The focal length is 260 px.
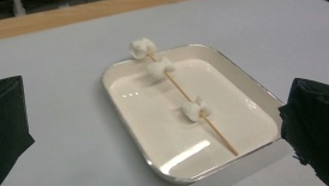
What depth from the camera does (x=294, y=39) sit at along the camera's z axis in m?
0.406

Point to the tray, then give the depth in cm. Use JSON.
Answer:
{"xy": [210, 163], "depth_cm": 22.9}

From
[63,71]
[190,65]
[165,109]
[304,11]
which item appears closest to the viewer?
[165,109]

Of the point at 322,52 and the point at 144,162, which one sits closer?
the point at 144,162

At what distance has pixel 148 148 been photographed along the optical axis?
0.232 meters

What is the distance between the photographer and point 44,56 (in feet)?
1.008

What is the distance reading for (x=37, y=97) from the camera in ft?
0.845

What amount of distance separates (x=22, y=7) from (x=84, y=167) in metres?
1.645

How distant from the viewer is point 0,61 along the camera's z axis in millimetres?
290

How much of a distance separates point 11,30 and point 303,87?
16.20 inches

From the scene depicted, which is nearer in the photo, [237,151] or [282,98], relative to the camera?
[237,151]

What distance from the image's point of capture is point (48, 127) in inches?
9.17

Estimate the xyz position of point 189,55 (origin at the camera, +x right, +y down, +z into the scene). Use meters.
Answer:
(0.030, -0.046, 0.329)

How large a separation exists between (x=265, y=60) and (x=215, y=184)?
201 mm

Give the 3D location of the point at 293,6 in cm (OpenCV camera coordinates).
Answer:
(22.9, -15.6, 49.0)

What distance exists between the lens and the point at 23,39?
0.328 metres

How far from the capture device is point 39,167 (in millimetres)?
204

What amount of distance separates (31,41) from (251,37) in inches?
12.25
